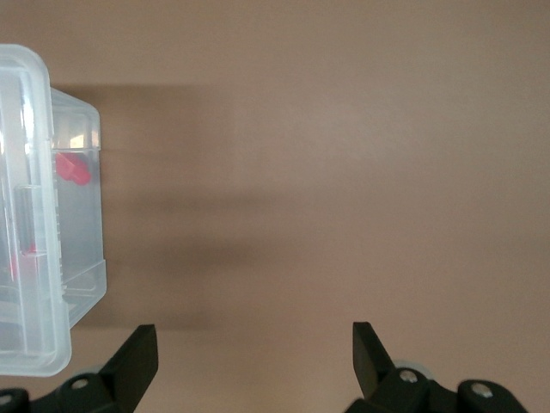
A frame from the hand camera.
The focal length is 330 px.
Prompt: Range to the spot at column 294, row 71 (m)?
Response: 0.52 metres

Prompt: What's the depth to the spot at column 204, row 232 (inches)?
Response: 22 inches

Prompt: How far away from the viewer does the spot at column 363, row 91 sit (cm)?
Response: 52 centimetres

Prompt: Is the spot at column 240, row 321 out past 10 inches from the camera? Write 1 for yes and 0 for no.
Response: 1

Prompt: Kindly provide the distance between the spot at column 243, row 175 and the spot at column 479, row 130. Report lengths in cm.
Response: 38 centimetres

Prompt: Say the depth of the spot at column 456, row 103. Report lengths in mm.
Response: 511 millimetres

